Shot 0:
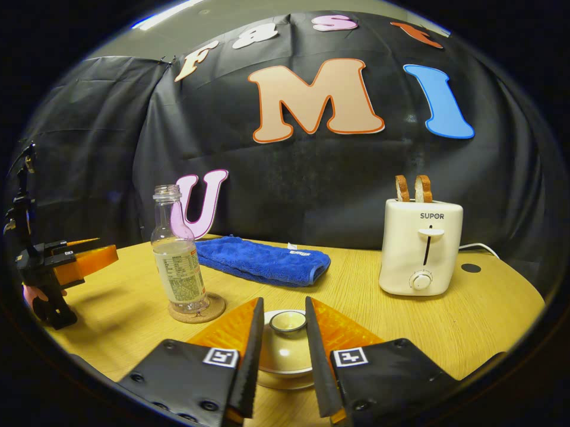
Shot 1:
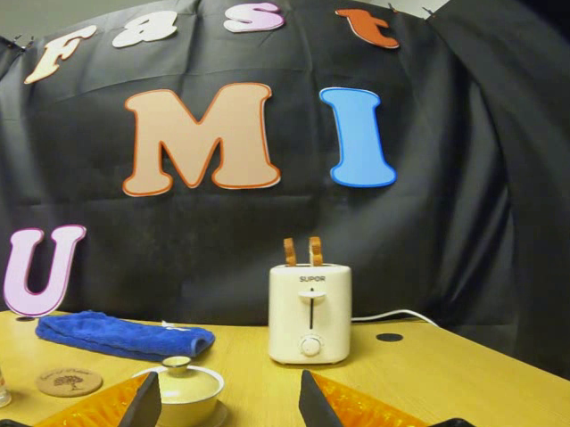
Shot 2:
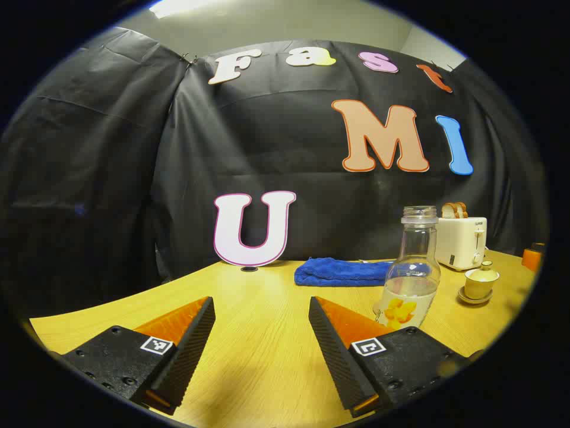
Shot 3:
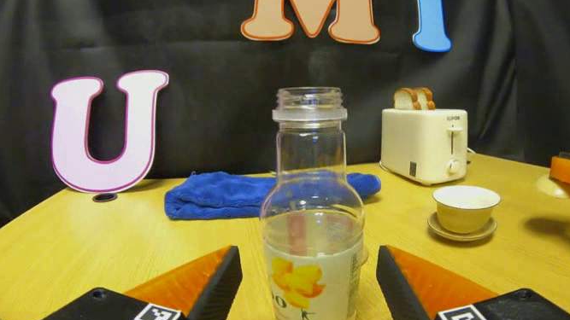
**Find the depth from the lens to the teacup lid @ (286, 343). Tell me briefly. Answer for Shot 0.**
I'd say 9.5 centimeters.

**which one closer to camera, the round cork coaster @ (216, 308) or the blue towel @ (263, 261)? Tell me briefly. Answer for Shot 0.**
Looks like the round cork coaster.

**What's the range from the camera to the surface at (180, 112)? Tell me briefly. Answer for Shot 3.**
60.7 centimeters, roughly.

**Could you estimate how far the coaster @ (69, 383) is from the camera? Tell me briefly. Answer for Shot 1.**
The depth is 22.2 centimeters.

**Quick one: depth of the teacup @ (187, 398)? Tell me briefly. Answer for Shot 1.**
That's 17.6 centimeters.

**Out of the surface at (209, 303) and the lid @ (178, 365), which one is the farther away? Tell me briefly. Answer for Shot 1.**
The surface at (209, 303) is further away.

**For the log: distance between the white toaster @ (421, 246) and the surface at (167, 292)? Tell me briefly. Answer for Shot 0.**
Straight line: 38.4 centimeters.

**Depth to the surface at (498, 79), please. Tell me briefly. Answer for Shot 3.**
About 65.7 centimeters.

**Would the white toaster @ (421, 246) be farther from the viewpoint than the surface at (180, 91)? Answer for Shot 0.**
no

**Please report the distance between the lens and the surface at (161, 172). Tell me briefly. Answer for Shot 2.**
Maybe 78.3 centimeters.

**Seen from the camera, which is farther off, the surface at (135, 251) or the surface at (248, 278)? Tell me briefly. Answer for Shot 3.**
The surface at (135, 251), I'd say.

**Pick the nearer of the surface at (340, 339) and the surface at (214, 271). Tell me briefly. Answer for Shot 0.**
The surface at (340, 339).

